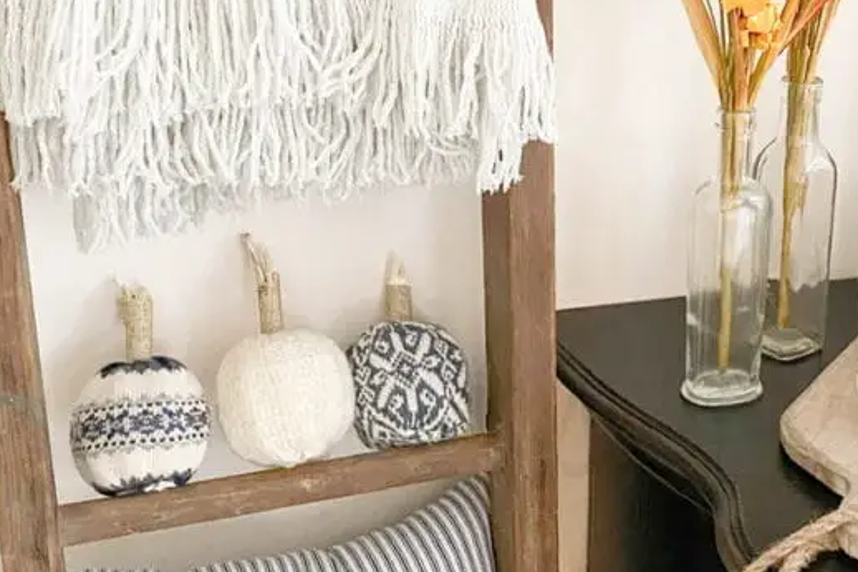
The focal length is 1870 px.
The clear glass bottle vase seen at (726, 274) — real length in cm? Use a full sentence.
Taking its longest dimension, the clear glass bottle vase seen at (726, 274) measures about 24 centimetres.
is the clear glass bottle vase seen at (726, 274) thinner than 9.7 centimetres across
Yes
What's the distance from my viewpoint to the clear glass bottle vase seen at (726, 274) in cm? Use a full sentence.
The distance between the lens and the clear glass bottle vase seen at (726, 274) is 154 centimetres.
